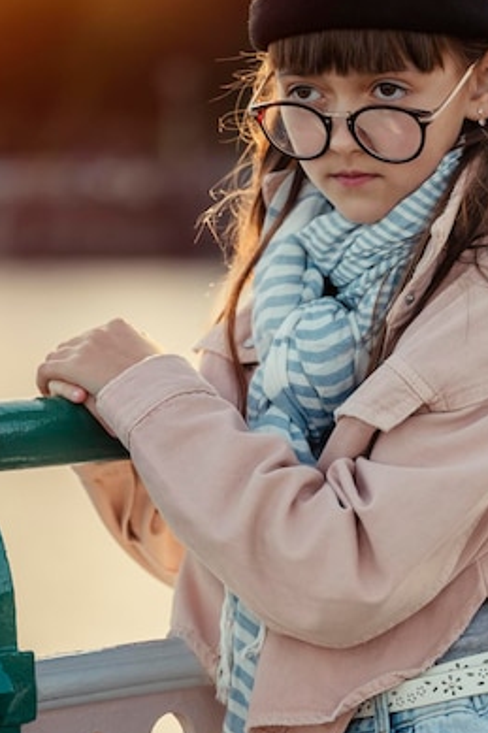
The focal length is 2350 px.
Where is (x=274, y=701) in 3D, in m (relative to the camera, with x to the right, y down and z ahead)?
(0.03, 0.30, 2.10)

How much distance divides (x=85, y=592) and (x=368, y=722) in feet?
38.7

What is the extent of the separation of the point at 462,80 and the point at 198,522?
1.65 ft

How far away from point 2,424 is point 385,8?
1.69 feet

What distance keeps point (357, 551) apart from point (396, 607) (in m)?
0.06

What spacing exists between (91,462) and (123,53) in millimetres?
75448

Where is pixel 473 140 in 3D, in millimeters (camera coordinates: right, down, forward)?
(220, -217, 2247)

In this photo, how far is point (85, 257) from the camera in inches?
2656

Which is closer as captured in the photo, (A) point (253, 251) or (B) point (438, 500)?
(B) point (438, 500)

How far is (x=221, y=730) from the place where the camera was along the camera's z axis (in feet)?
7.51

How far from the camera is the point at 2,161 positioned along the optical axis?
3013 inches

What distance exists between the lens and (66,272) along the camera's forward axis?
63.4 m

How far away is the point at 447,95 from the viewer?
2225 millimetres

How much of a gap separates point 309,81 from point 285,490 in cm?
41

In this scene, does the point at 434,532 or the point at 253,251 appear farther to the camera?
the point at 253,251

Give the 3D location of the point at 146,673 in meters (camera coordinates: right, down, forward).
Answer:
(-0.09, 0.29, 2.21)

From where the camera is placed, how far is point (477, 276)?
2.14 m

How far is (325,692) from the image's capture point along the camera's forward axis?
2.10 m

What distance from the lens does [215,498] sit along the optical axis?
2.08m

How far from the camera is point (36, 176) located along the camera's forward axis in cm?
7417
